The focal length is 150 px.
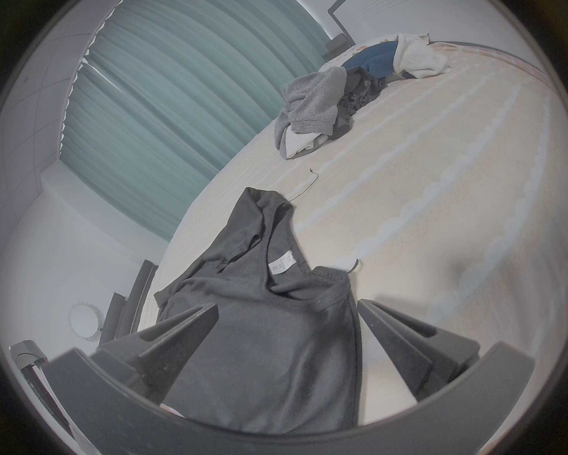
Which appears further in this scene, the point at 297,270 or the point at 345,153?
the point at 345,153

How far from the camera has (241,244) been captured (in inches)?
10.00

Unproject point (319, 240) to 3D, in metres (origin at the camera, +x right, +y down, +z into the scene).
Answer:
(0.040, 0.014, 0.170)

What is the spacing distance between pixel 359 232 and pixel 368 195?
47 millimetres

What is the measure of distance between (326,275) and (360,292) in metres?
0.033

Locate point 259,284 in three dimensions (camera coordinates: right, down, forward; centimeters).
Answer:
(-3.1, 7.1, 18.5)

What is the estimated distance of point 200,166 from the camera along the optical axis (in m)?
1.456

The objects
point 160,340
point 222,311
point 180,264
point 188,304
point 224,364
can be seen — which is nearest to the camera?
point 160,340

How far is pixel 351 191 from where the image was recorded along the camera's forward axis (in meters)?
0.175

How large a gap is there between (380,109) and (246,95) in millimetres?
1351

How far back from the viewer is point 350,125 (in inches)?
10.16

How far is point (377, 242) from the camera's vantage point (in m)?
0.125

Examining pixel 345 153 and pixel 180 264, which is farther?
pixel 180 264

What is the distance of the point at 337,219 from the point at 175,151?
1.816 meters

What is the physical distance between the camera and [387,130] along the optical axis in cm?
18.4

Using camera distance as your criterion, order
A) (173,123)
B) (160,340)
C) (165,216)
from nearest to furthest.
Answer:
1. (160,340)
2. (173,123)
3. (165,216)

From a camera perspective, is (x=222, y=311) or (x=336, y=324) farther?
(x=222, y=311)

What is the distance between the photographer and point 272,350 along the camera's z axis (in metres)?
0.124

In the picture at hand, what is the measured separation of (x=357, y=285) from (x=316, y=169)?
7.76 inches

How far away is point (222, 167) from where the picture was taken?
150.7 cm

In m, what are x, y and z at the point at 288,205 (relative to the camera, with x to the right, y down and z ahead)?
(0.007, -0.033, 0.224)

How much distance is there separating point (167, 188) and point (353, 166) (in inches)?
82.02

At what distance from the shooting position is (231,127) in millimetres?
1241
